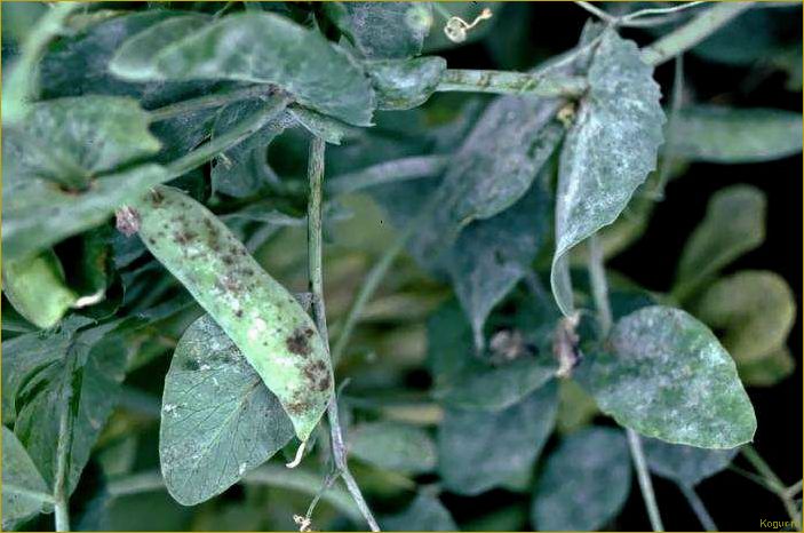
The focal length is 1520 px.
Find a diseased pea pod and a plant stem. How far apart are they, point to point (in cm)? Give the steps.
Diseased pea pod: pixel (241, 301), depth ≈ 33.0 cm
Plant stem: pixel (510, 82), depth ≈ 36.9 cm
Difference in the image plane ≈ 8.0 cm
Depth difference = 36.9 − 33.0 = 3.9 cm
Total distance = √(difference in the image plane² + depth difference²) = √(8.0² + 3.9²) = 8.9 cm
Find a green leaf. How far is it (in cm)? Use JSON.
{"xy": [605, 152], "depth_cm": 36.9}
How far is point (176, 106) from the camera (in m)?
0.32
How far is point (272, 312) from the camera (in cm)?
33.1
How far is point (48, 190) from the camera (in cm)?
30.0
